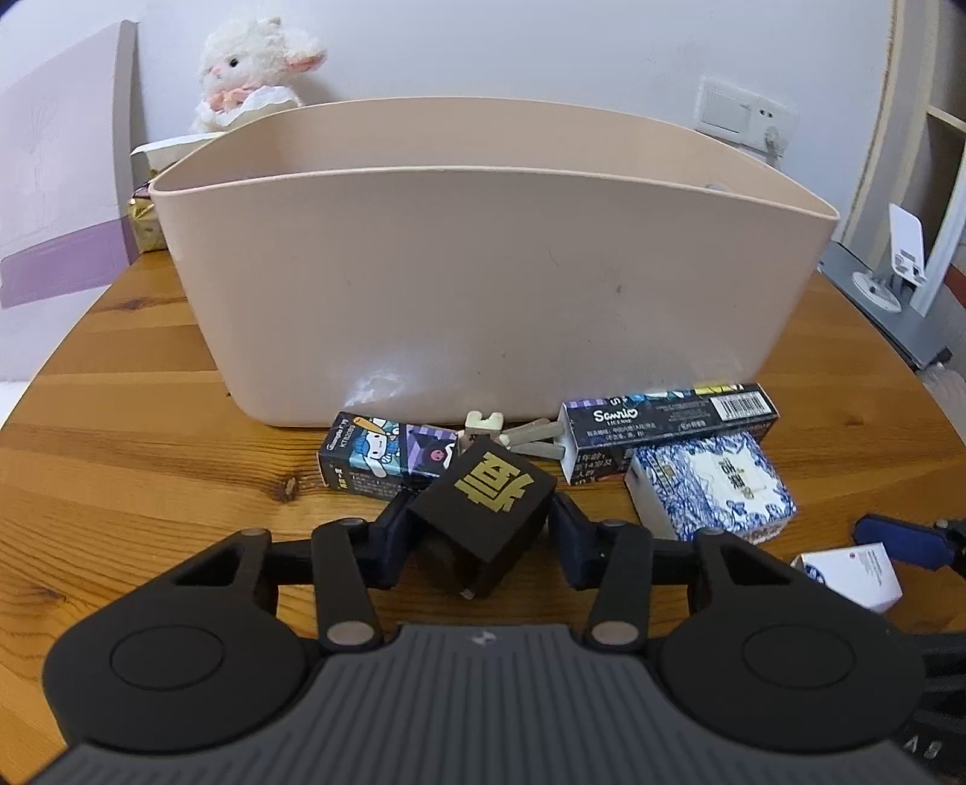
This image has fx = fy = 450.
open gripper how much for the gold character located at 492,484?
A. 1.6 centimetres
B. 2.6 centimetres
A
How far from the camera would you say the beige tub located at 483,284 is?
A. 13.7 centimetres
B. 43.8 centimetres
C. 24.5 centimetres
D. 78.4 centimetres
A
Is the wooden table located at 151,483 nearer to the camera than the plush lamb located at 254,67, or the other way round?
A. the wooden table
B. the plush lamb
A
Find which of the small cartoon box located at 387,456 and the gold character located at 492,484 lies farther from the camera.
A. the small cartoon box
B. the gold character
A
